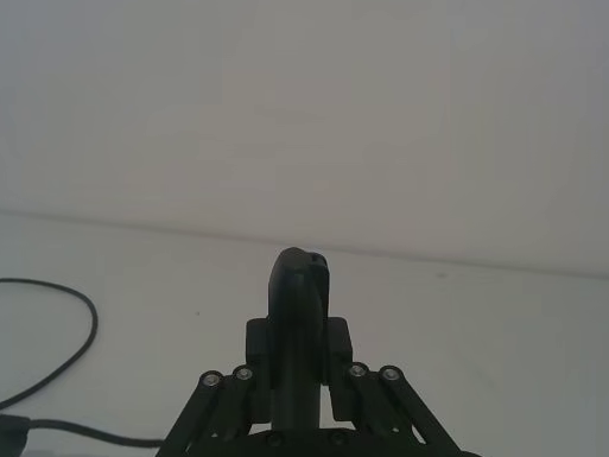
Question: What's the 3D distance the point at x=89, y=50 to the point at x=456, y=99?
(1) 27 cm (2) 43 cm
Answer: (2)

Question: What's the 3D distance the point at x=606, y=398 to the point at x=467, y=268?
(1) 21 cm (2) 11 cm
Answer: (1)

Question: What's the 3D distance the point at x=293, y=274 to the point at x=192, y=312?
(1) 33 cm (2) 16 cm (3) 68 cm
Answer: (1)

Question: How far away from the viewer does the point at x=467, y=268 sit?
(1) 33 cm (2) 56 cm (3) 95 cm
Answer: (2)

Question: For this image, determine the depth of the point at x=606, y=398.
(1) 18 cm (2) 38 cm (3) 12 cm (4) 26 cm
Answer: (2)

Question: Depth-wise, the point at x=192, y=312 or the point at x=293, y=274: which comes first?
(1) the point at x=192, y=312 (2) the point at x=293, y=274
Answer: (2)

